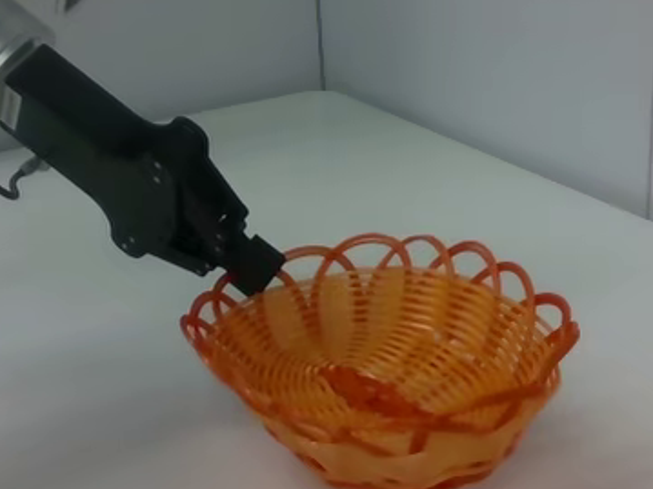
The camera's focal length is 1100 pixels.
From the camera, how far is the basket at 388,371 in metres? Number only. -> 0.471
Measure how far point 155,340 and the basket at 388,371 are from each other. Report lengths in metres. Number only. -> 0.140
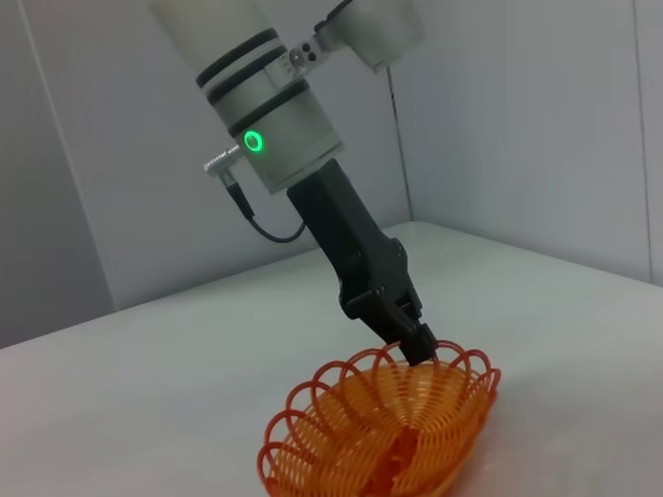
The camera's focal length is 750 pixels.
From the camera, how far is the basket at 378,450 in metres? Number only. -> 0.442
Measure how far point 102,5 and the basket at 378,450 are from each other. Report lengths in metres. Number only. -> 0.586
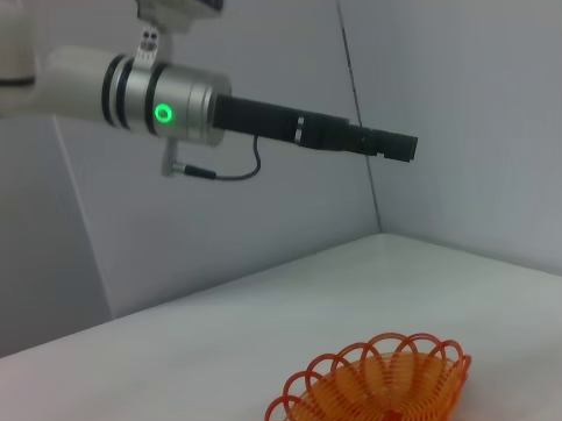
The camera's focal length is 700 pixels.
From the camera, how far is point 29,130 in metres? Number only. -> 1.105
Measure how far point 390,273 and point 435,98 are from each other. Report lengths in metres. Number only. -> 0.214
